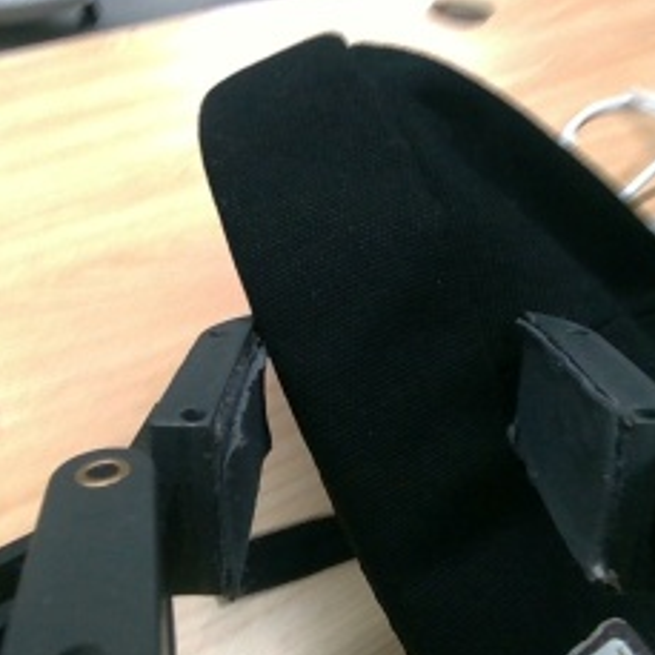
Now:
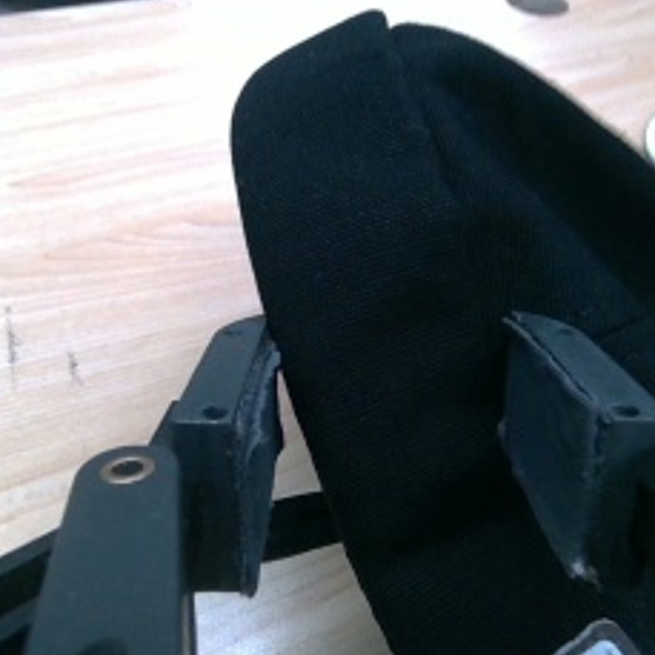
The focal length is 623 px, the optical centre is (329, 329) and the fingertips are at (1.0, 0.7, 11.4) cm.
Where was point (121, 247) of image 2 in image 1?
[41, 295]
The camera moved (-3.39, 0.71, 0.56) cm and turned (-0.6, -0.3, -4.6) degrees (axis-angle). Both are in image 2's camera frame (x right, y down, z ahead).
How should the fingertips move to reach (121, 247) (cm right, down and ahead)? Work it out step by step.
Same point in image 1: (41, 295)
Lens distortion: small
With the camera's turn undone = (41, 295) rotated by (0.6, 0.3, 4.6) degrees = (49, 266)
Shift in x = 49 - 121 = -72 px
Pixels from centre = 49 - 329 = -280 px
Depth = (focal length * move right - pixels from centre * move ahead) / shift = (623 * (-3.39) - (-280) * 0.56) / (-72) = (-2111.97 - (-156.8)) / (-72) = -1955.17 / (-72) = 27.2 cm
Right of the camera = (x - centre x) * depth / focal length = (121 - 329) * 27.2 / 623 = -9.1 cm
Down from the camera = (y - centre y) * depth / focal length = (247 - 329) * 27.2 / 623 = -3.6 cm
Offset = (right, down, depth) - fingertips = (-9.1, -3.6, 27.2) - (1.0, 0.7, 11.4) = (-10.1, -4.3, 15.8) cm
Between the fingers? no
